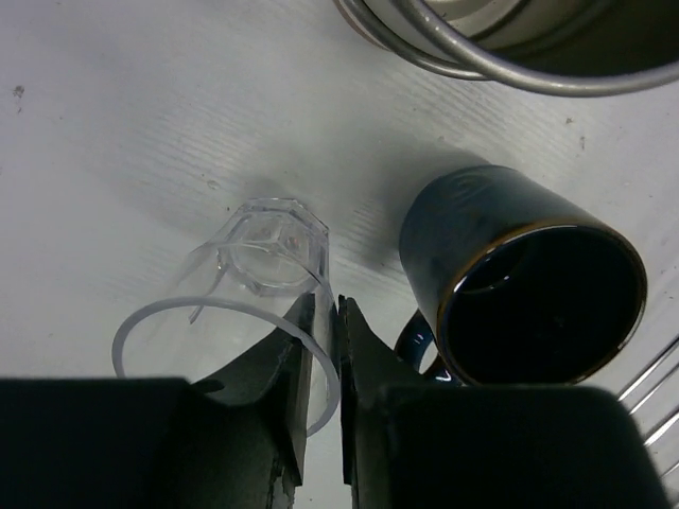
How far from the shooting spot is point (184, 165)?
17.5 cm

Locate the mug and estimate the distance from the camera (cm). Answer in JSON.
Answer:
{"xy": [530, 298], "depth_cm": 16.7}

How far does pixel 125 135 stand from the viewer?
16.9 centimetres

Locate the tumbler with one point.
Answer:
(509, 32)

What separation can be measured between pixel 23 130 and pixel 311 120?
0.116 m

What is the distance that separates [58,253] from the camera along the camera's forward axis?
190 mm

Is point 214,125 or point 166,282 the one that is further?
point 166,282

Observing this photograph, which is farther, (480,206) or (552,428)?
(480,206)

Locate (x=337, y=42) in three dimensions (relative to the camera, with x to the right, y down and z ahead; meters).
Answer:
(-0.003, -0.083, 0.158)

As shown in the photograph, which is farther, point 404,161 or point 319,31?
point 404,161

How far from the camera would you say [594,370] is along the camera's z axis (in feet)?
0.438

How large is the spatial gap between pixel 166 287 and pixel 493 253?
0.499ft

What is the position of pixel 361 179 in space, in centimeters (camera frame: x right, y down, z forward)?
(0.7, -3.4, 18.2)

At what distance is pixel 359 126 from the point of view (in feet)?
0.565

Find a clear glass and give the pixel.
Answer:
(260, 256)

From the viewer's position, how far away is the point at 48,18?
0.490ft

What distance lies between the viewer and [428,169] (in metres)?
0.182

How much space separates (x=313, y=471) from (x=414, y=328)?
0.528 ft

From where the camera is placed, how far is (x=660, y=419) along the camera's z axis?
25.8 cm
